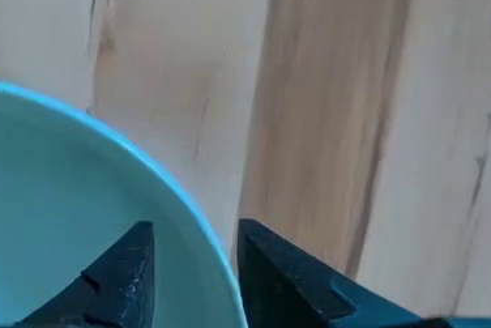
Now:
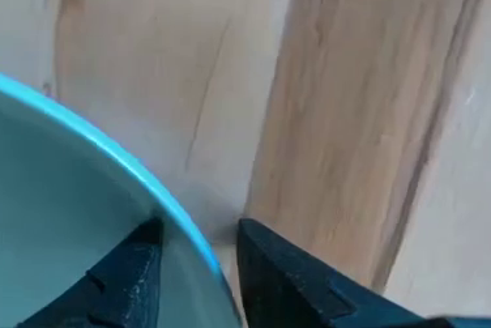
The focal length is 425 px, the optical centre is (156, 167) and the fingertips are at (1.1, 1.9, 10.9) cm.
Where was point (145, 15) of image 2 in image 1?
[160, 56]
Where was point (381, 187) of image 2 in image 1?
[346, 179]
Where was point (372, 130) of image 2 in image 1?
[334, 135]
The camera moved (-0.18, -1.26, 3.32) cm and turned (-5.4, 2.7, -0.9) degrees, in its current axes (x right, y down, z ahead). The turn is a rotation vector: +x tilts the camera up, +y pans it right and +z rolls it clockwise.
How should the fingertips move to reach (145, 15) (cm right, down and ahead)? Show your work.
In image 1: (160, 56)
Lens distortion: small
Corrected for the turn = (160, 56) rotated by (5.4, -2.7, 0.9) degrees = (142, 12)
Disparity in x = 142 - 145 = -3 px, too small to triangulate
Depth ≈ 9.3 cm
Right of the camera = (x - centre x) · depth / focal length = (145 - 156) · 9.3 / 425 = -0.2 cm
Down from the camera = (y - centre y) · depth / focal length = (15 - 167) · 9.3 / 425 = -3.3 cm
Offset = (right, down, depth) - fingertips = (-0.2, -3.3, 9.3) - (1.1, 1.9, 10.9) = (-1.3, -5.2, -1.6) cm
If I closed now, would that point be between the fingertips? no
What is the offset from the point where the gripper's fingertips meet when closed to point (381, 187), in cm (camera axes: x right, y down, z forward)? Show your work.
In image 1: (346, 179)
Lens distortion: small
Corrected for the turn = (346, 179) rotated by (5.4, -2.7, 0.9) degrees = (323, 142)
Disparity in x = 323 - 381 = -58 px
Pixels from centre = 323 - 156 = 167 px
Depth = (focal length · move right - pixels from centre · move ahead) / disparity = (425 · (-0.18) - 167 · 3.32) / (-58) = (-76.5 - 554.44) / (-58) = -630.94 / (-58) = 10.9 cm
Right of the camera = (x - centre x) · depth / focal length = (381 - 156) · 10.9 / 425 = 5.8 cm
Down from the camera = (y - centre y) · depth / focal length = (187 - 167) · 10.9 / 425 = 0.5 cm
Offset = (right, down, depth) - fingertips = (5.8, 0.5, 10.9) - (1.1, 1.9, 10.9) = (4.7, -1.4, 0.0) cm
If I closed now, would that point be between the fingertips? maybe
